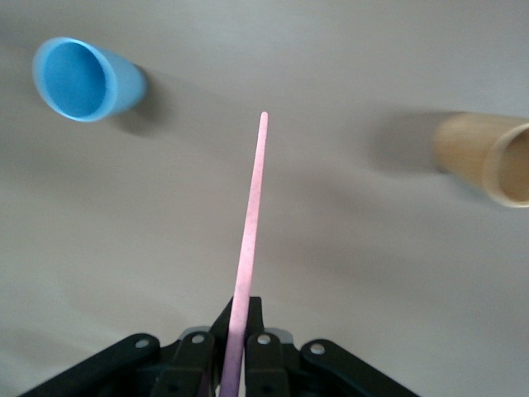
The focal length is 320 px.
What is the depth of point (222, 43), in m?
0.394
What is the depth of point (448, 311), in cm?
49.7
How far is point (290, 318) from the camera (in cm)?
52.3
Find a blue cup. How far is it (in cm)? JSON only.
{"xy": [85, 82], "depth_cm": 38.7}
